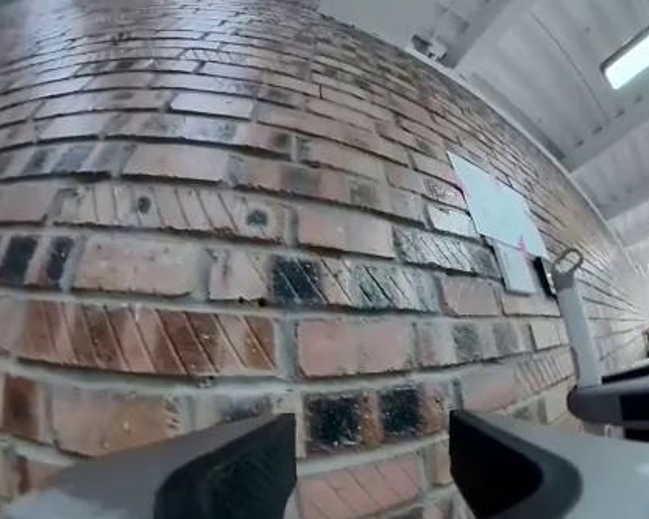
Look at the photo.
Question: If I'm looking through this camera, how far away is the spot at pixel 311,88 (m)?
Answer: Roughly 0.387 m.

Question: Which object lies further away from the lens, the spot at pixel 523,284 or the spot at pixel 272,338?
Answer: The spot at pixel 523,284.

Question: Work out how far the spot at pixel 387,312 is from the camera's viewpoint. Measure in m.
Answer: Roughly 0.221 m.

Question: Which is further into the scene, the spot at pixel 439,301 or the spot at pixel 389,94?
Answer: The spot at pixel 389,94.

